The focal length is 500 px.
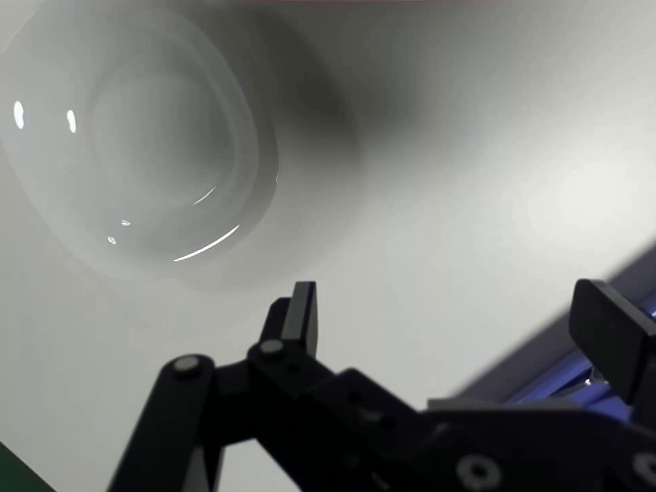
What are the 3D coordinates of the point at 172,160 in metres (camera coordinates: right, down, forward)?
(-0.121, -0.067, 0.397)

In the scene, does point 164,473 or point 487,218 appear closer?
point 164,473

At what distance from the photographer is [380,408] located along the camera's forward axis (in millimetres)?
90

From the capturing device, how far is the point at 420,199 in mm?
363

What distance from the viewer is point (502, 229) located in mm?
356

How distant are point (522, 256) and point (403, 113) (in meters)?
0.135

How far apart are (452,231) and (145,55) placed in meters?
0.262

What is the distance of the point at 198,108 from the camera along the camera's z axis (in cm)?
38.2

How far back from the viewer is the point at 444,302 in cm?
38.1

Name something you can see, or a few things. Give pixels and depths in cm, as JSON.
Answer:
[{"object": "white plate", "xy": [140, 150], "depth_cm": 40.1}, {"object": "smooth white table", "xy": [434, 225], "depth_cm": 36.6}]

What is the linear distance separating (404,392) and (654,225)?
0.225 m

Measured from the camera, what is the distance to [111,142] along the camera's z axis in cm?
40.2

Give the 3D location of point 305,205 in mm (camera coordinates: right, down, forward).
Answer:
(-17, -31, 384)

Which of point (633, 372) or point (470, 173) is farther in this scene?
point (470, 173)

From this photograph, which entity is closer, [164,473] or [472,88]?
[164,473]

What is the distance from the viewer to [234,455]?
0.475m

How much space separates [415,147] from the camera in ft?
1.159

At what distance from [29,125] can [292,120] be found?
0.208m
